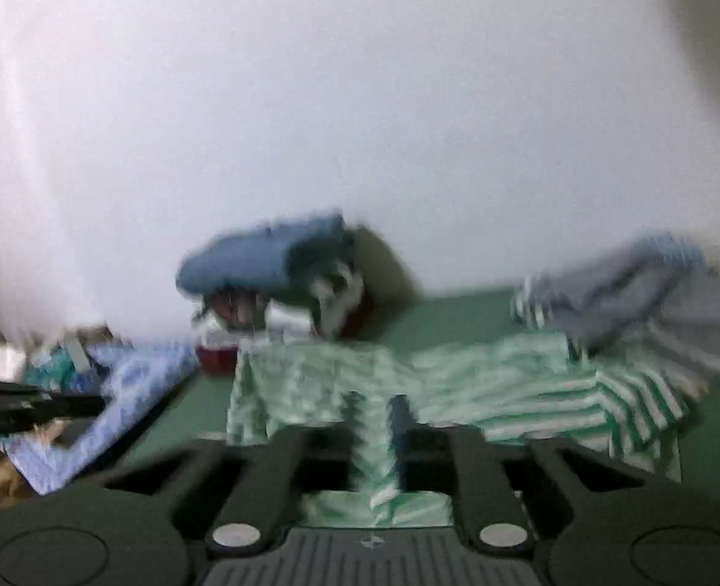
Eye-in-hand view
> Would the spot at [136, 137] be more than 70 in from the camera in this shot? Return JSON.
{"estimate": false}
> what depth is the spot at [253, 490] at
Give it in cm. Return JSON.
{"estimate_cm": 6.9}
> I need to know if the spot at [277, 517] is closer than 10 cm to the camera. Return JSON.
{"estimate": true}
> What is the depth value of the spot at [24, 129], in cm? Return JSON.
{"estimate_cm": 92.5}
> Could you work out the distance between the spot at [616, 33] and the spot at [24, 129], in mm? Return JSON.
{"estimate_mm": 1329}
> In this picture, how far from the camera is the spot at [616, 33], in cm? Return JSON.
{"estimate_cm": 42.7}
